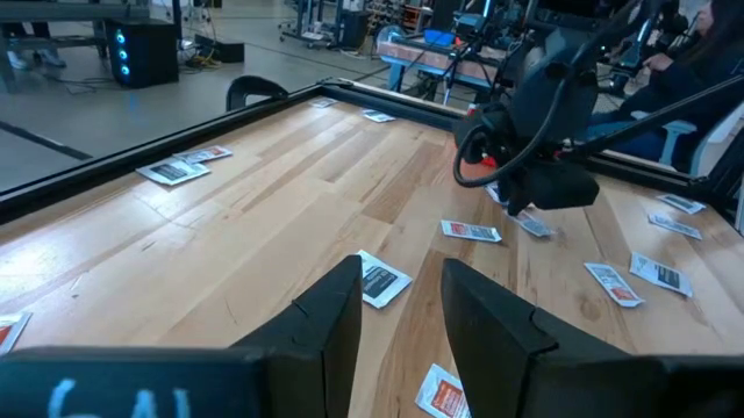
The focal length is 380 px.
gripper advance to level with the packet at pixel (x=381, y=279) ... 0.192 m
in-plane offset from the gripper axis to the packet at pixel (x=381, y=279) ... 0.005 m left; 0.110 m down
